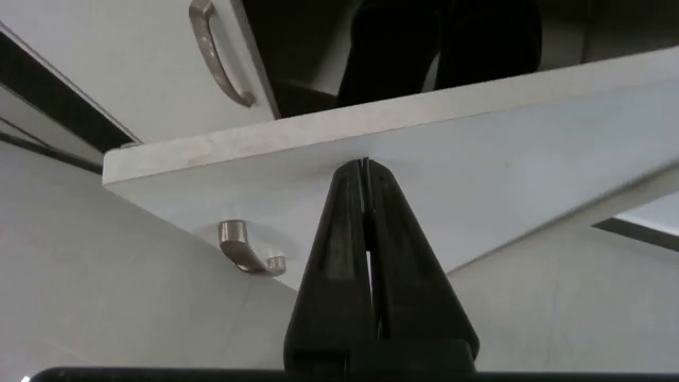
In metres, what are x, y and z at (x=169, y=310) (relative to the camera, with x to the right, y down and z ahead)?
(-0.457, 0.332, 0.944)

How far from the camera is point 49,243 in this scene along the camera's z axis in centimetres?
104.4

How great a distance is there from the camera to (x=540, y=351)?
2.780 ft

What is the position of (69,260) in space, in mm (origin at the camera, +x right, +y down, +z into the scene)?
(-788, 212, 1019)

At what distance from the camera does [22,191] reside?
1.11 m

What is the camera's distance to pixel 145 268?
0.99m

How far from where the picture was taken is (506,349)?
855mm

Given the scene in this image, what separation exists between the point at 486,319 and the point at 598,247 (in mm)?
359

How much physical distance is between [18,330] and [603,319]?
1563 millimetres

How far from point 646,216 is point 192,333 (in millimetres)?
1183

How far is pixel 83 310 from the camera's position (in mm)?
969

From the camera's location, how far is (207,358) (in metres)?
0.90

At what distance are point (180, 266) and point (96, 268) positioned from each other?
26.0cm

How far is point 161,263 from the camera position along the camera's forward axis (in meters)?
0.99

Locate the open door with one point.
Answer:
(446, 134)
